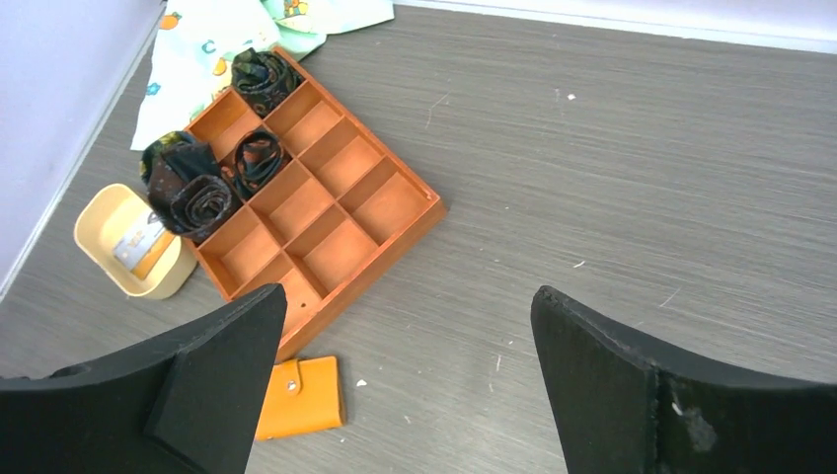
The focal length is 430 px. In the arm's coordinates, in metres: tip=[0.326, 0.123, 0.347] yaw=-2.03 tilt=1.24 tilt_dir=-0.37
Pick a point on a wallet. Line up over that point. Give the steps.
Wallet: pixel (303, 410)
Going straight down, the gripper lands at: (482, 366)
Error right in the image ~ -0.194 m
Error up in the image ~ -0.045 m
Image right, in the arm's axes = (cos(yaw), sin(yaw)) = (cos(-2.03), sin(-2.03)) = (-0.443, -0.896)
Image up, in the arm's axes = (-sin(yaw), cos(yaw)) = (0.896, -0.443)
Move = error right * image right + error up * image up = -0.194 * (-0.443, -0.896) + (-0.045) * (0.896, -0.443) = (0.046, 0.194) m
New position = tip + move = (0.326, 0.123) + (0.046, 0.194) = (0.372, 0.317) m
Distance to move = sqrt(0.046**2 + 0.194**2) = 0.199 m
Lined up before moving (within 0.02 m)? 0.199 >= 0.02, so no
